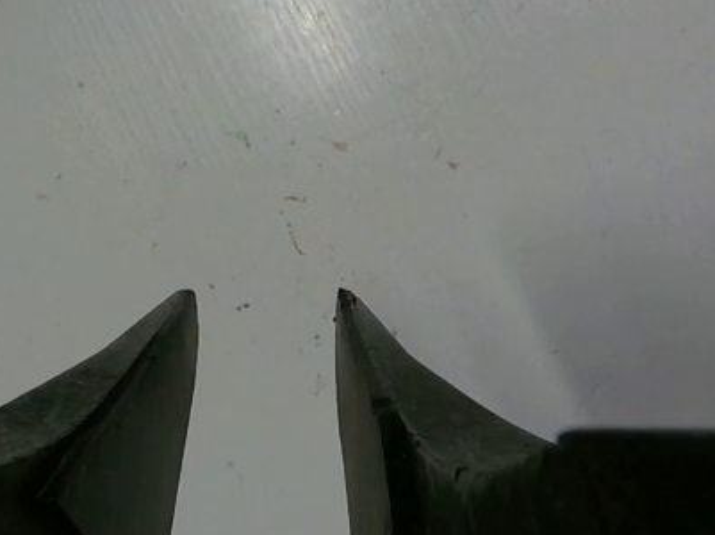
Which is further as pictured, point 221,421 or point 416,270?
point 221,421

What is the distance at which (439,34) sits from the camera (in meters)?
0.232

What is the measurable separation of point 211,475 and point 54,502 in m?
0.263

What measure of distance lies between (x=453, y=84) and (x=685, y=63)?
68 mm

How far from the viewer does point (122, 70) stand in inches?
10.75

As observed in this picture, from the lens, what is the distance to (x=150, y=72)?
0.269 metres

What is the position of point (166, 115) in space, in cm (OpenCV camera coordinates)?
(-7.6, -6.1, 27.2)

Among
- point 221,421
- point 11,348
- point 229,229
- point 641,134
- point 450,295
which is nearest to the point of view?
point 641,134

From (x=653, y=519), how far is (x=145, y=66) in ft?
0.889

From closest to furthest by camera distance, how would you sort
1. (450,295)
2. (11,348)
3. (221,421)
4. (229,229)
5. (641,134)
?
(641,134), (450,295), (229,229), (221,421), (11,348)

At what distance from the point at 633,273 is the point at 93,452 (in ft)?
0.649

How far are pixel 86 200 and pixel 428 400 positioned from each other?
24.6 cm

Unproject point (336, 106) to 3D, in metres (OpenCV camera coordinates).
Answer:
(-0.008, -0.058, 0.249)

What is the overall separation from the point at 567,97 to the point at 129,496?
18.5cm

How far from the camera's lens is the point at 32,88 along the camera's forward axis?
0.950 ft

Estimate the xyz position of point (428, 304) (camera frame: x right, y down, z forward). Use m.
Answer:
(0.025, 0.013, 0.259)

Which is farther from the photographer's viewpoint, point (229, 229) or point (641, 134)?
point (229, 229)

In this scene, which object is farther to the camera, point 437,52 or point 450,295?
point 450,295

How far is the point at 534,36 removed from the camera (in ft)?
0.732

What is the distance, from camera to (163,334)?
4.57 inches

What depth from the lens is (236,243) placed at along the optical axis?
0.911 ft

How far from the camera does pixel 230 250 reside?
280mm

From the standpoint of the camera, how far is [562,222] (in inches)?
9.31
